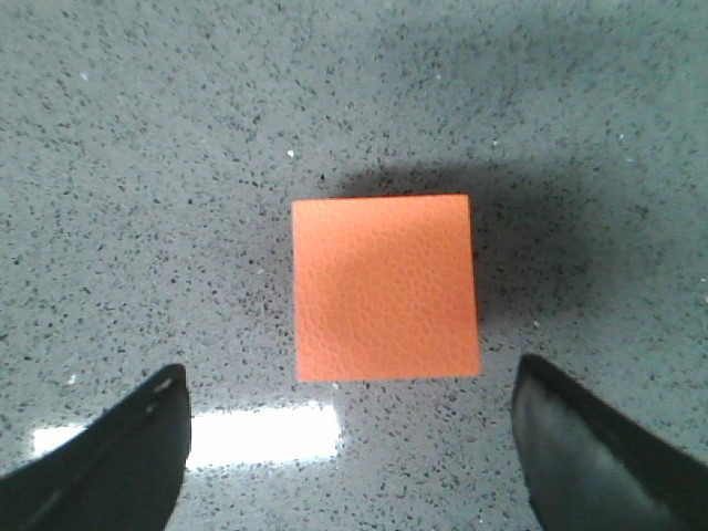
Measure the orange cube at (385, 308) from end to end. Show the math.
Real size ≈ 6.0 cm
Opposite edges: (382, 197), (388, 377)
Size in the image = √((388 - 382)² + (377 - 197)²) = 180 px
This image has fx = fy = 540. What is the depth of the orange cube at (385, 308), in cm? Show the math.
Depth = focal length × real size / size in the image = 540 × 6.0 / 180 = 18.0 cm
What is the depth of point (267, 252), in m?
0.243
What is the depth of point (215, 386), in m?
0.241
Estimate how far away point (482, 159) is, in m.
0.245
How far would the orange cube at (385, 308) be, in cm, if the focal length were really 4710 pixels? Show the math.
Depth = focal length × real size / size in the image = 4710 × 6.0 / 180 = 157.0 cm
